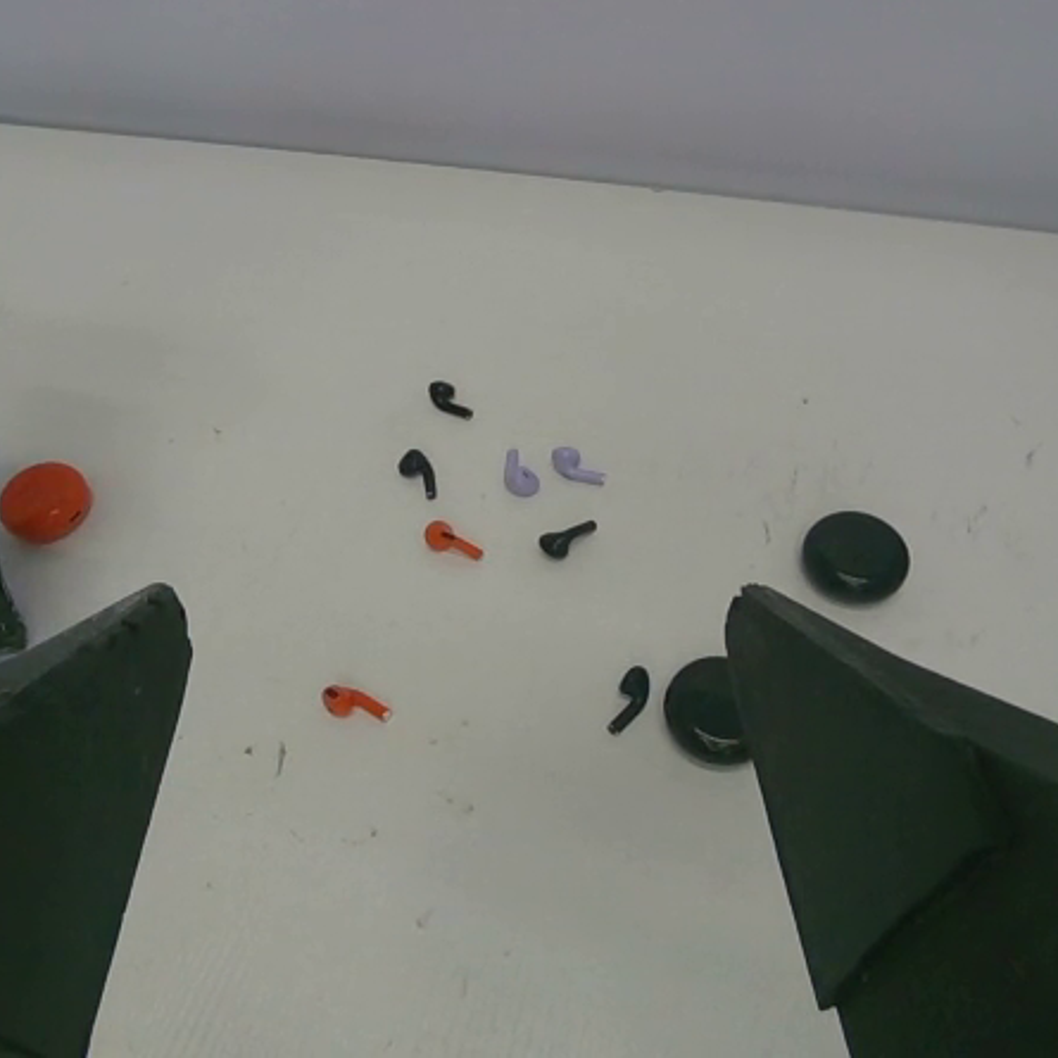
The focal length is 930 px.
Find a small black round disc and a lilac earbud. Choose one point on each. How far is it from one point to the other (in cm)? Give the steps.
Small black round disc: pixel (852, 548), depth: about 44.4 cm
Lilac earbud: pixel (567, 457), depth: about 50.9 cm
Offset across the image: about 13.9 cm
Depth offset = 50.9 - 44.4 = 6.5 cm
Distance = sqrt(offset across the image^2 + depth offset^2) = sqrt(13.9^2 + 6.5^2) = 15.3 cm
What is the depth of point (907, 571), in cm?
43.7
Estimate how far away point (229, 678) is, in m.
0.45
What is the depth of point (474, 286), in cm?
61.4
